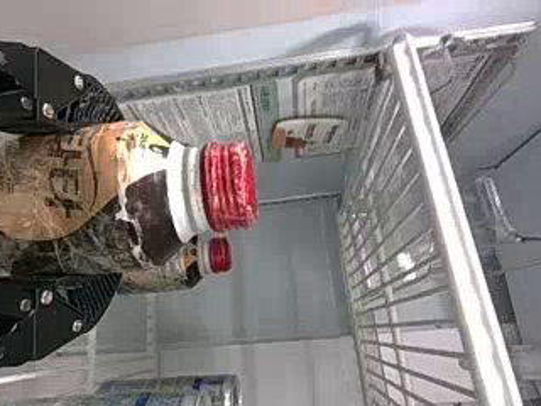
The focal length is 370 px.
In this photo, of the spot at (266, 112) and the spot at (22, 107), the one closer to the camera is the spot at (22, 107).
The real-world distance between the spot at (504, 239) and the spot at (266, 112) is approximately 20.2 cm.
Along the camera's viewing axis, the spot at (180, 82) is 27.2 cm out.
